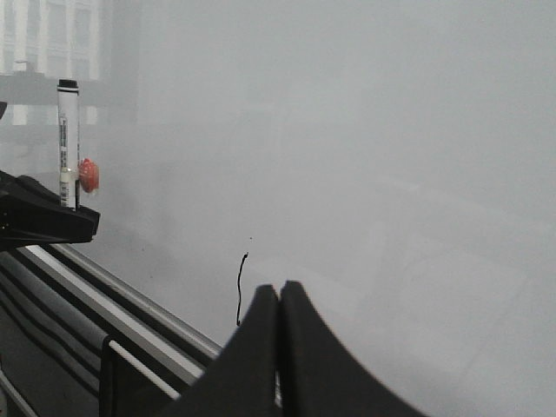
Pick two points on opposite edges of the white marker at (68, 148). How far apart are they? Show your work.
Actual size ~ 10.2 cm
Edges: (68, 80), (68, 207)
Size in the image = 207 - 80 = 127 px
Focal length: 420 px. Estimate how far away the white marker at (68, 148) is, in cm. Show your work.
Distance = focal length * actual size / size in the image = 420 * 10.2 / 127 = 33.7 cm
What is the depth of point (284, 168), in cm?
38.5
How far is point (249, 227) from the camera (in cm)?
42.2
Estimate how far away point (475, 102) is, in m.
0.28
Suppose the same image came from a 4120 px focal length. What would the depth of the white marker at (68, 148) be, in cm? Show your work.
Distance = focal length * actual size / size in the image = 4120 * 10.2 / 127 = 330.9 cm
